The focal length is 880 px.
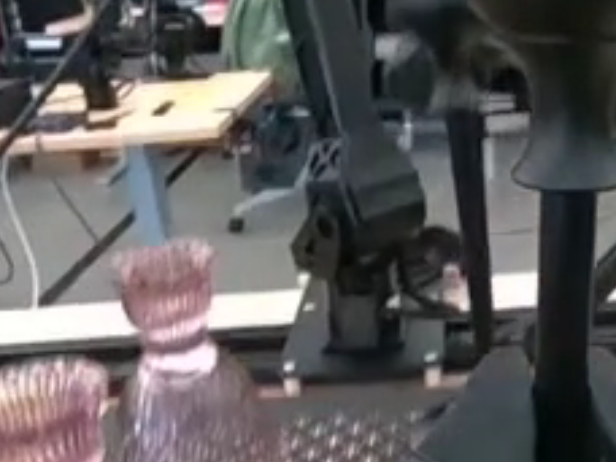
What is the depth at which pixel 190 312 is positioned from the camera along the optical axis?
1.089ft

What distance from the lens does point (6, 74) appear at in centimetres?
249.3

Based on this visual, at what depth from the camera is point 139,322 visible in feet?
1.09

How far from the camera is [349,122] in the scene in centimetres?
63.5

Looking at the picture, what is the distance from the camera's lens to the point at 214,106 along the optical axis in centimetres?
234.2

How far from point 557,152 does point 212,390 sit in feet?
0.88

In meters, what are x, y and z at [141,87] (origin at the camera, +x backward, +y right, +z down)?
(-2.634, -0.456, -0.408)

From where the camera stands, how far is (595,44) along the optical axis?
0.08m

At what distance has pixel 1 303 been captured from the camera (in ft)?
11.09

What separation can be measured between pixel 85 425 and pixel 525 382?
18.0 cm

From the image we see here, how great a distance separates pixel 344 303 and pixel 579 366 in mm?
596

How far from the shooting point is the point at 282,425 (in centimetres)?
38.0

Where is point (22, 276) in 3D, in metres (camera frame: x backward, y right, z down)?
(-3.530, -1.040, 0.174)

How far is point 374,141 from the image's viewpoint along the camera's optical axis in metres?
0.64

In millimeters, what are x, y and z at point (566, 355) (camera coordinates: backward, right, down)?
(-92, 28, 13)

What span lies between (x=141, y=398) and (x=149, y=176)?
2.17 m
